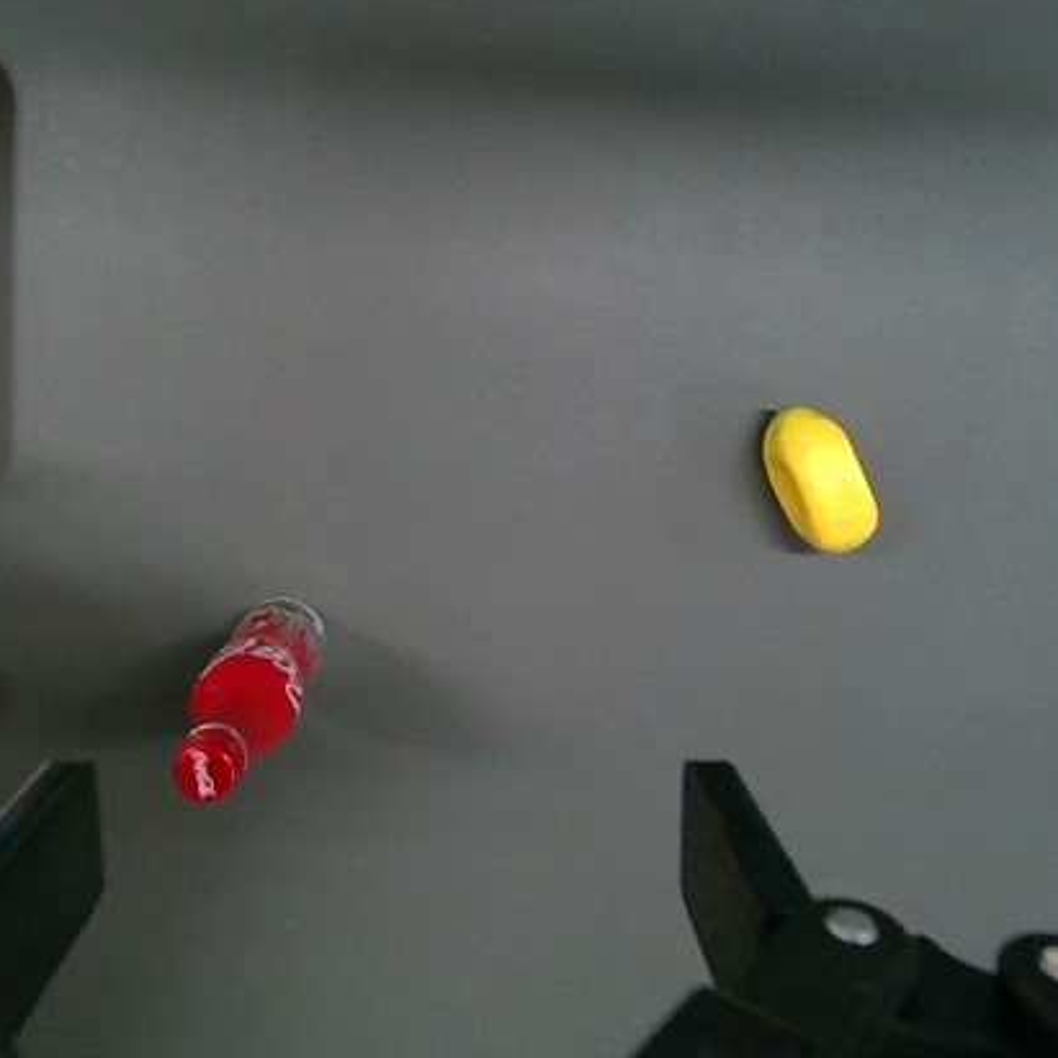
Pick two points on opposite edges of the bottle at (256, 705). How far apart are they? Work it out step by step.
True span ~ 5.1 cm
Edges: (199, 677), (294, 724)
Span in pixels = sqrt((294 - 199)**2 + (724 - 677)**2) = 106 px
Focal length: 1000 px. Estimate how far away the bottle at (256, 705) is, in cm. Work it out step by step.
Depth = focal length * true span / span in pixels = 1000 * 5.1 / 106 = 48.1 cm
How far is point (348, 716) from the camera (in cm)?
60.7
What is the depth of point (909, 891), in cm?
61.7
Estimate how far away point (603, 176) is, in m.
0.575
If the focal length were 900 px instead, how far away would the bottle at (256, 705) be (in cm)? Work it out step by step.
Depth = focal length * true span / span in pixels = 900 * 5.1 / 106 = 43.3 cm
